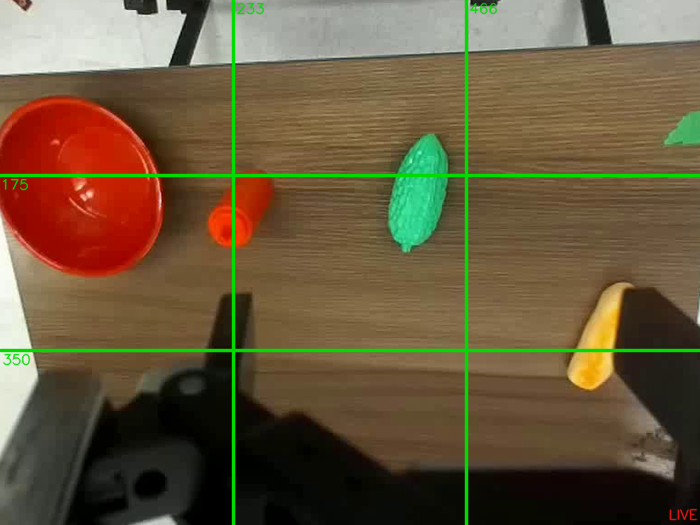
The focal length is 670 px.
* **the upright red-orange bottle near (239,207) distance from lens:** 514mm
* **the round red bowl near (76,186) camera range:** 600mm
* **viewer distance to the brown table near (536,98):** 528mm
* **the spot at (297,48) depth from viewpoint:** 1221mm
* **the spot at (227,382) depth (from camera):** 117mm
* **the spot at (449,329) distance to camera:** 617mm
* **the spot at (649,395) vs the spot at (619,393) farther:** the spot at (619,393)
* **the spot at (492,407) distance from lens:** 642mm
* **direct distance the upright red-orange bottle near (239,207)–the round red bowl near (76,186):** 188mm
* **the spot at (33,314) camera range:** 675mm
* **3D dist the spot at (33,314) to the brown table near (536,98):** 526mm
